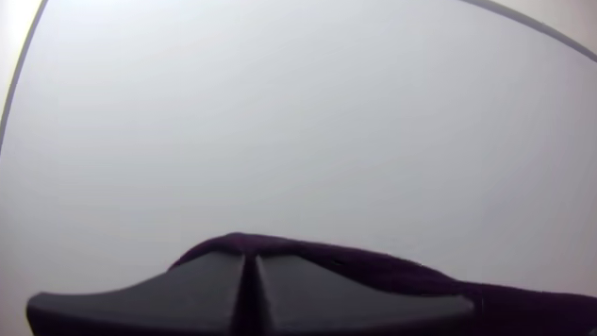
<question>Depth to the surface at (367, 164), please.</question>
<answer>21.4 inches.</answer>
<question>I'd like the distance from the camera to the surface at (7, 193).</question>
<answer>18.4 inches.</answer>
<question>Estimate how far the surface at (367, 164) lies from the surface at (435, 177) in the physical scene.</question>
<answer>5.3 inches.</answer>
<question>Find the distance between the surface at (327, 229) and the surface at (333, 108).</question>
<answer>8.0 inches.</answer>
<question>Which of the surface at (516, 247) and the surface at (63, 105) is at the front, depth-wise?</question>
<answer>The surface at (63, 105).</answer>
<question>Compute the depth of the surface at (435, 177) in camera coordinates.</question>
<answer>21.9 inches.</answer>
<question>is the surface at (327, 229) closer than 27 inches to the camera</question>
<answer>Yep.</answer>
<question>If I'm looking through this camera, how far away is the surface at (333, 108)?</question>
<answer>21.3 inches.</answer>
